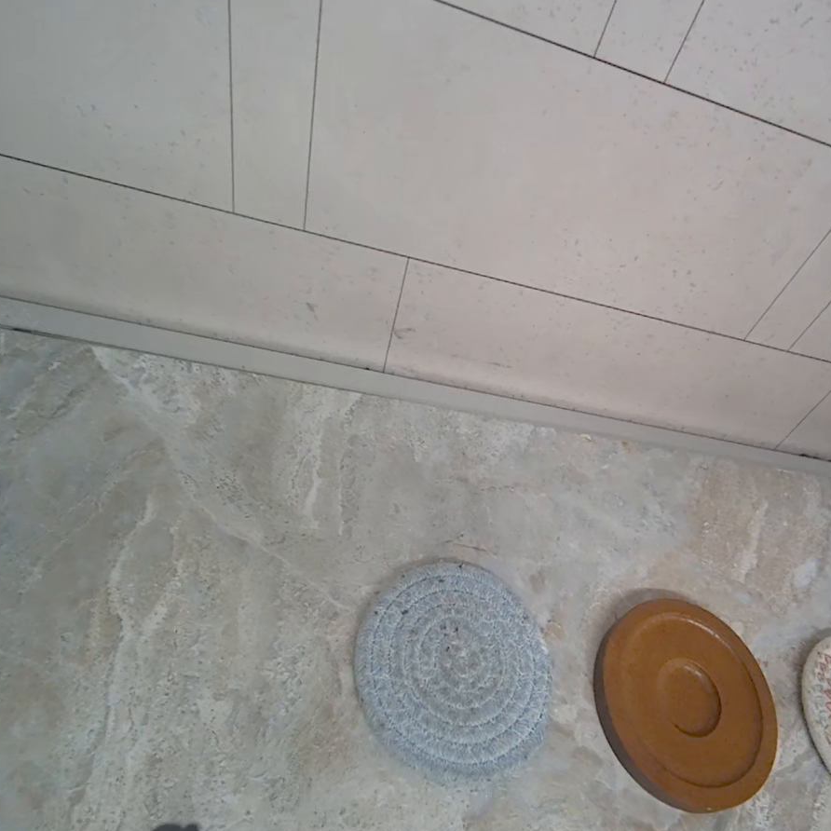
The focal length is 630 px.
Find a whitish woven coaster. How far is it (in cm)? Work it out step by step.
Position in the image: (451, 654)
Edges: (356, 656), (550, 680)
Apparent size = √((550 - 356)² + (680 - 656)²) = 195 px
True size ≈ 10.2 cm
Distance from the camera = focal length × true size / apparent size = 630 × 10.2 / 195 = 33.0 cm
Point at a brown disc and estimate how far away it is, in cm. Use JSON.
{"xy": [687, 712], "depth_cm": 35.3}
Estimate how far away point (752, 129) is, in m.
0.322
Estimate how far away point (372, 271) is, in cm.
38.1
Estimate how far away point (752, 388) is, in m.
0.479
